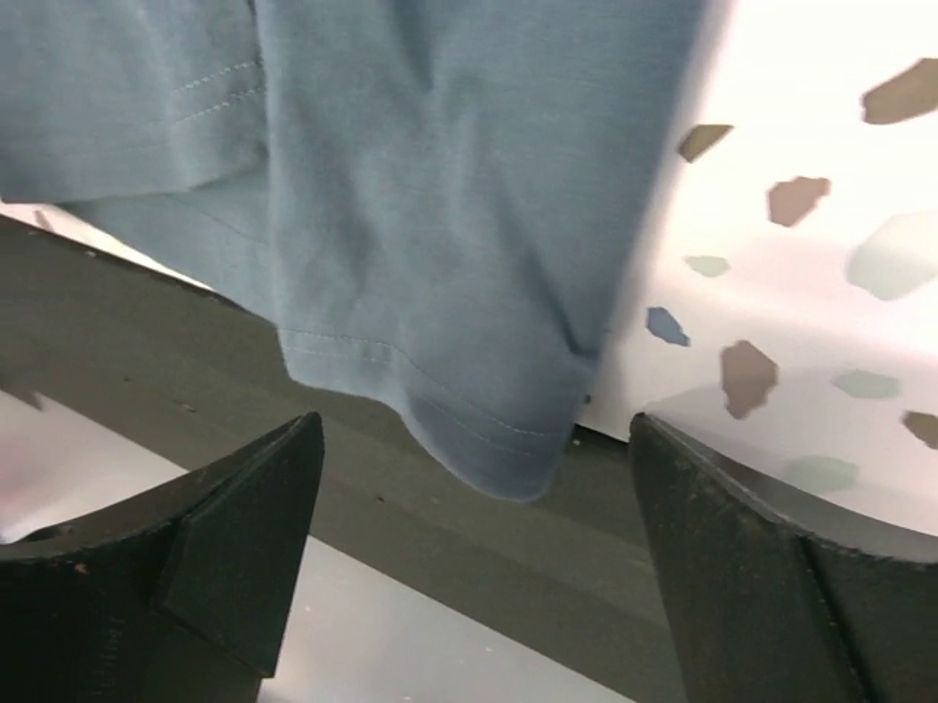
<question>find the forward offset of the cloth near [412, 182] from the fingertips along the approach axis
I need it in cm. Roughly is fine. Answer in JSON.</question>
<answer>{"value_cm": 4}</answer>
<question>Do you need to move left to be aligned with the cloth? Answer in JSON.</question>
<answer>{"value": true}</answer>
